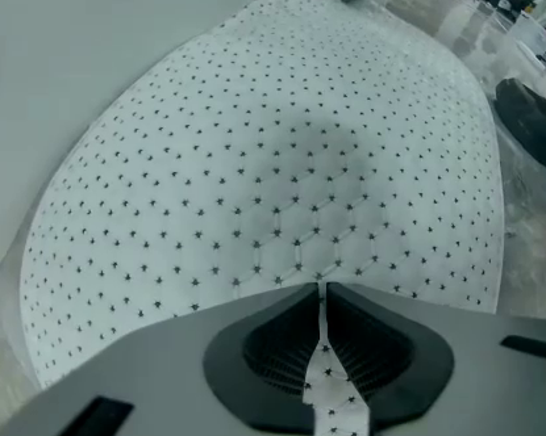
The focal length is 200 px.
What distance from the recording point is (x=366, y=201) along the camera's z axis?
12.4 cm

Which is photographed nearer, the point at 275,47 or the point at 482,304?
the point at 482,304

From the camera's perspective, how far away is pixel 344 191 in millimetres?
131

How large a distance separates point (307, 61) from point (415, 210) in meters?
0.163

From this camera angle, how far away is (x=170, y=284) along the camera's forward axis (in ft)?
0.384

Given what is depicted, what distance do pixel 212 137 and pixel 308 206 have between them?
3.60 inches

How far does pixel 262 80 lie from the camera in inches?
5.67

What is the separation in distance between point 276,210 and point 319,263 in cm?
4.1

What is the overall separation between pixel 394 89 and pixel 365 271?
0.177 metres

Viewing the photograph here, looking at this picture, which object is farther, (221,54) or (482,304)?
(221,54)

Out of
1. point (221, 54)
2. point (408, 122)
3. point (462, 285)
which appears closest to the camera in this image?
point (462, 285)

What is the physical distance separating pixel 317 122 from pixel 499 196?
0.191 meters

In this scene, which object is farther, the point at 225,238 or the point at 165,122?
the point at 165,122

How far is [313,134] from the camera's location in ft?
0.434

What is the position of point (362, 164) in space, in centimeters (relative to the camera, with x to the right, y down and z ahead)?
(6.5, -3.9, 13.2)

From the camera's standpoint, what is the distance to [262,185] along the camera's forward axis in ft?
0.443

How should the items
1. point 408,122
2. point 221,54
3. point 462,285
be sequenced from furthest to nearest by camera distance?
point 221,54 → point 408,122 → point 462,285

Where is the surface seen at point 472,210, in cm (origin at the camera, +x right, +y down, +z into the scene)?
(16.3, 0.1, 11.4)

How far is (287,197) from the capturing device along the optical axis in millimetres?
126

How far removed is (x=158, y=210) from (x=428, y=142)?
0.721ft

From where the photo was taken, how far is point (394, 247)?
11.7 centimetres

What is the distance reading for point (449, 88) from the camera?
151 millimetres

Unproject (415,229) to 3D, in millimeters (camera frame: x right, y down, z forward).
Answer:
(100, 11, 120)
